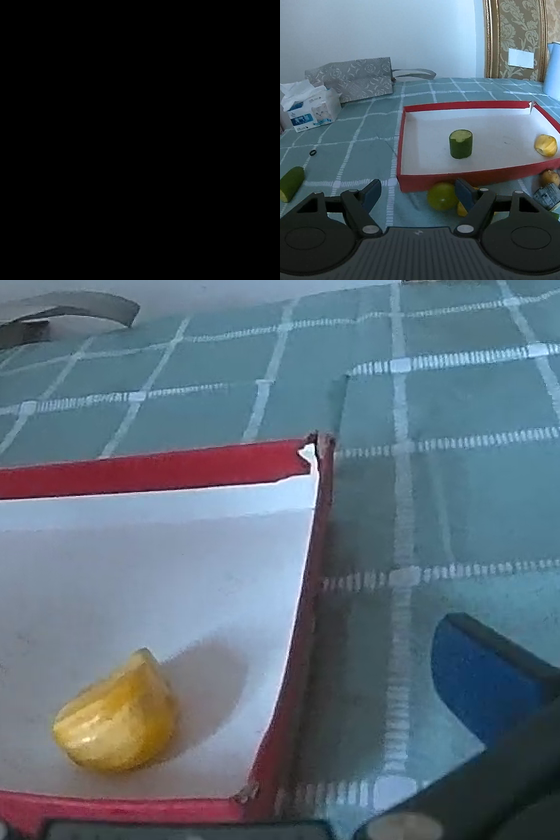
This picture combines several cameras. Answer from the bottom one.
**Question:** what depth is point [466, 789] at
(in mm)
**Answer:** 70 mm

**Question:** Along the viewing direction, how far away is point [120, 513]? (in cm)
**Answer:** 36.5 cm

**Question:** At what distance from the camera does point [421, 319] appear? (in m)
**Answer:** 0.528 m

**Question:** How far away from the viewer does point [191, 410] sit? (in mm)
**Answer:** 473 mm

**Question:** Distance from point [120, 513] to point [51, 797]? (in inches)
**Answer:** 7.5 in

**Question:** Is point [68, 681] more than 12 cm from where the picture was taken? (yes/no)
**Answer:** yes

